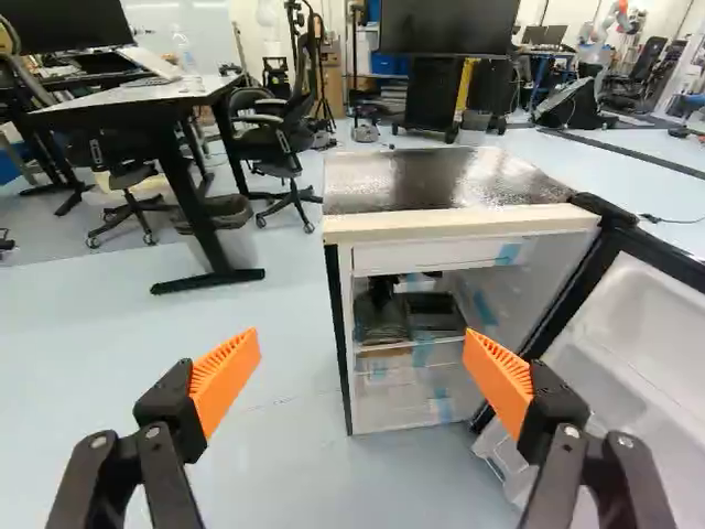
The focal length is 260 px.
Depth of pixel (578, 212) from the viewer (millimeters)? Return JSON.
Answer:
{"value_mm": 412}
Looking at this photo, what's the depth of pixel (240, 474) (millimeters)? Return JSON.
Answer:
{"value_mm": 770}
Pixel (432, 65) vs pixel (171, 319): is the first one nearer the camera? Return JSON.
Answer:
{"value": false}
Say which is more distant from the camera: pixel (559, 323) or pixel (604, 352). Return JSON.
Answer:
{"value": "pixel (559, 323)"}
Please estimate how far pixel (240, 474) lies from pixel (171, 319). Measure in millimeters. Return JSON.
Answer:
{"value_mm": 778}
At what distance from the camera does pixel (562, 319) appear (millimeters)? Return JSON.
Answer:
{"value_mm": 498}
